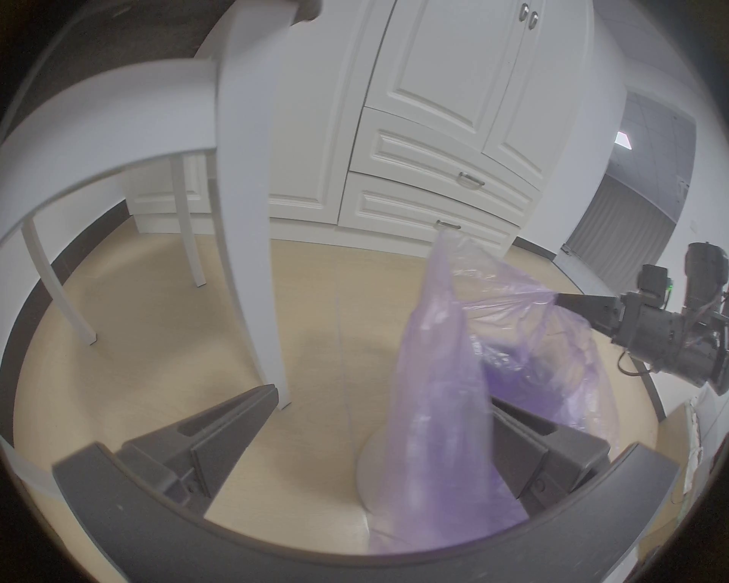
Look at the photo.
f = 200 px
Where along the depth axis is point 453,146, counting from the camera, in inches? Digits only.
18.7
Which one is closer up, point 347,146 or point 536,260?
point 347,146
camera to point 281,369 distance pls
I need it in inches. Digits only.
7.9
